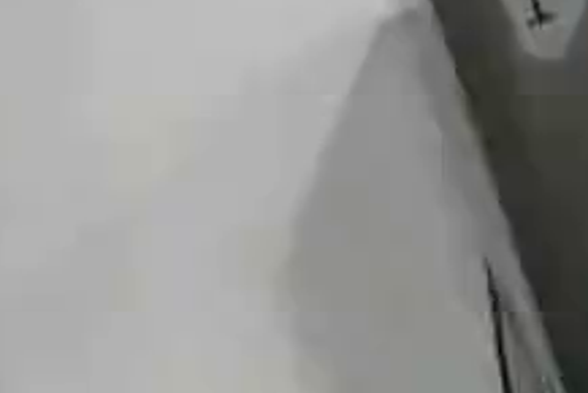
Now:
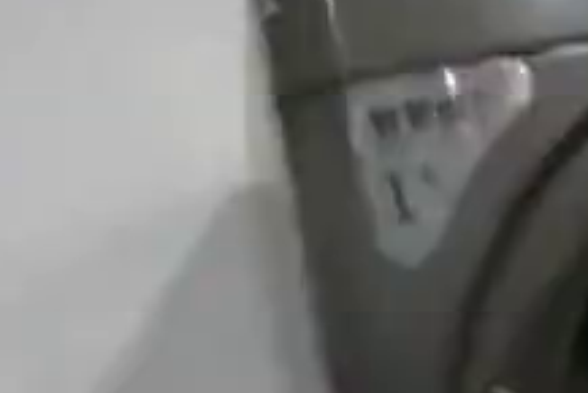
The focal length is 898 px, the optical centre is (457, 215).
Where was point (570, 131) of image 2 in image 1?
out of view
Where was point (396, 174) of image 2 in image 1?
out of view
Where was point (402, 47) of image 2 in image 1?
out of view
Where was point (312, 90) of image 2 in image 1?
out of view
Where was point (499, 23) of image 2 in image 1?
out of view
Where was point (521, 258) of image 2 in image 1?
out of view
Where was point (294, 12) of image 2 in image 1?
out of view
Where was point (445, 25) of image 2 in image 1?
out of view
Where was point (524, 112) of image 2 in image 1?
out of view
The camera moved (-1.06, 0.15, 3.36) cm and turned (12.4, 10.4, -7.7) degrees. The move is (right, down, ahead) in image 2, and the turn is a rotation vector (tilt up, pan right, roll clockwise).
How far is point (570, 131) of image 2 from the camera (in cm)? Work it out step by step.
In image 1: out of view, so can't triangulate
Depth by eye ≈ 64.2 cm
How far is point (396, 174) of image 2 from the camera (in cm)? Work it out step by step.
In image 1: out of view, so can't triangulate
Depth by eye ≈ 61.7 cm
